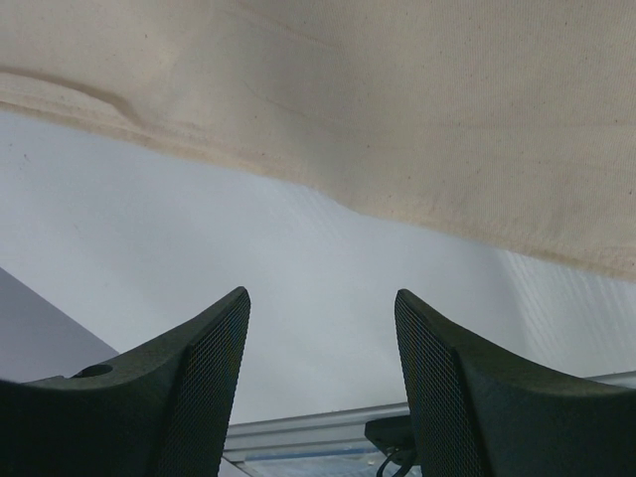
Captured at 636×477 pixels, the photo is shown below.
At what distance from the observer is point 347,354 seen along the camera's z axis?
27.5cm

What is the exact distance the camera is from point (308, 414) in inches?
13.73

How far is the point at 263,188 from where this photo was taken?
19.3 centimetres

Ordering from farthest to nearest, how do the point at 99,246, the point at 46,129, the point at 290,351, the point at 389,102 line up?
the point at 290,351 → the point at 99,246 → the point at 46,129 → the point at 389,102

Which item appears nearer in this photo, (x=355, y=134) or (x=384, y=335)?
(x=355, y=134)

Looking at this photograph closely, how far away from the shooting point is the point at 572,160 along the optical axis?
0.507 feet

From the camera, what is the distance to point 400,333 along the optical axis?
0.133 m

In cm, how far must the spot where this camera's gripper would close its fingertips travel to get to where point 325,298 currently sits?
9.2

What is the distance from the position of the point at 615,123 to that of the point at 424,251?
0.095 meters

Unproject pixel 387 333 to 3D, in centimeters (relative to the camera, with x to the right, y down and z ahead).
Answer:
(4.0, 5.9, 25.0)

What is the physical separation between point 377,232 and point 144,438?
151 mm

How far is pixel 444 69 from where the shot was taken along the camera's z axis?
14.2 cm

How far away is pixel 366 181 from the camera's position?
0.179 m

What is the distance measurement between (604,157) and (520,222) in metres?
0.041

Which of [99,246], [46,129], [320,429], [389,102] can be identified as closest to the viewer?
[389,102]

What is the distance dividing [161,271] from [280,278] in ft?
0.272

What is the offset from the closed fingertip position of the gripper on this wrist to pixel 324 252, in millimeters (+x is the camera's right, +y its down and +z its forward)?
(1, -14, 65)

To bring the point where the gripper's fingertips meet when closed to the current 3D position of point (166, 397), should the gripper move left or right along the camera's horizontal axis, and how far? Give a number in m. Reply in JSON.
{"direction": "left", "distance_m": 0.028}

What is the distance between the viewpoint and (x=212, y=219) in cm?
21.5

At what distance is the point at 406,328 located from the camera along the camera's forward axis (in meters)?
0.124

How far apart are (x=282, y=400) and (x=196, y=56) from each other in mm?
284

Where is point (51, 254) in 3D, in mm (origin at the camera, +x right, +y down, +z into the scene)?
(-189, 9, 265)

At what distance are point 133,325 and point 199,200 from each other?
0.517 feet

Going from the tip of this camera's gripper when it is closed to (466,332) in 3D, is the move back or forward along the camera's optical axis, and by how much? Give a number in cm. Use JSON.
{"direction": "back", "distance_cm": 5.1}

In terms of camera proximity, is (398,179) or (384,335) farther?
(384,335)

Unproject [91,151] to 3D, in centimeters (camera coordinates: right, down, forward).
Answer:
(-12.1, -4.7, 20.0)

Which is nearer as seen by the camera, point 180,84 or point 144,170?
point 180,84
